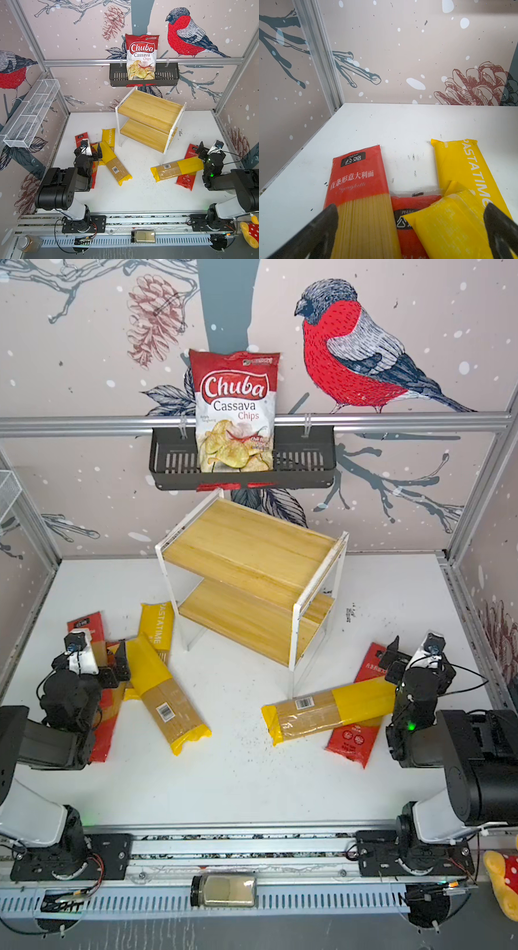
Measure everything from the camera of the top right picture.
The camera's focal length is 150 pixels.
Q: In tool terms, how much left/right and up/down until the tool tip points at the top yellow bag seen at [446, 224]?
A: 0.036 m to the right; 0.052 m down
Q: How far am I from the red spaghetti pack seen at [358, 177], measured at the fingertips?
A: 0.137 m
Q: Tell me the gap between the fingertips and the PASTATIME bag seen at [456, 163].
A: 0.165 m
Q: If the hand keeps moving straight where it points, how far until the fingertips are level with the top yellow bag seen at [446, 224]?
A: 0.023 m
